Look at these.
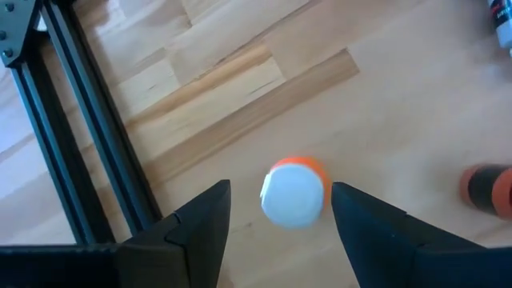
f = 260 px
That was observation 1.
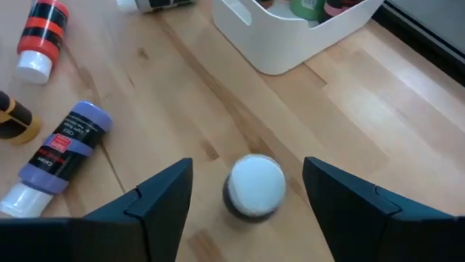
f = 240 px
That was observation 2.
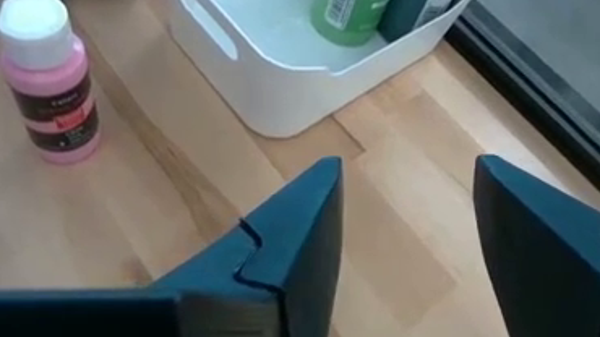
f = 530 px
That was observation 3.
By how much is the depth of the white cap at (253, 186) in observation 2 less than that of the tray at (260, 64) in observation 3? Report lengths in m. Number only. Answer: 0.157
